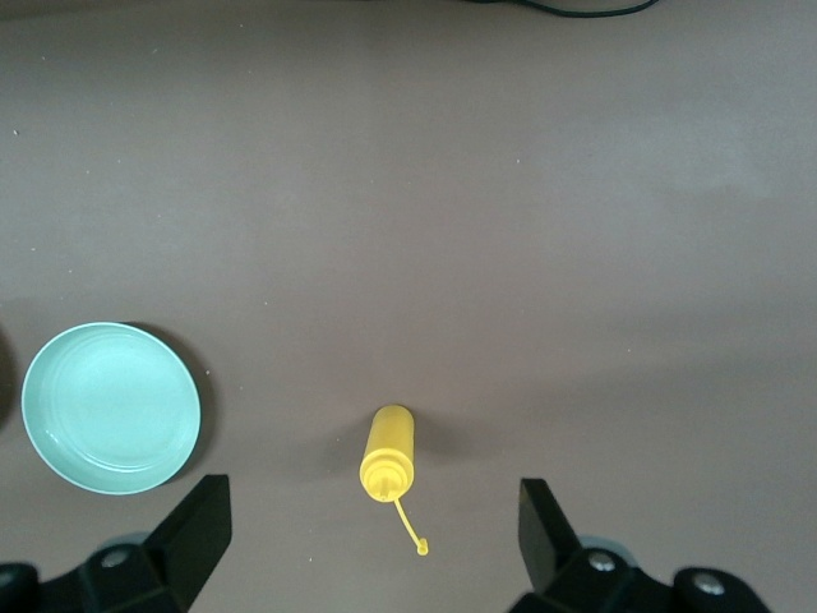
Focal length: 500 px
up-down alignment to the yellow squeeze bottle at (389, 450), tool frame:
down by 4 in
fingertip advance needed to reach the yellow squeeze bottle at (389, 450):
10 in
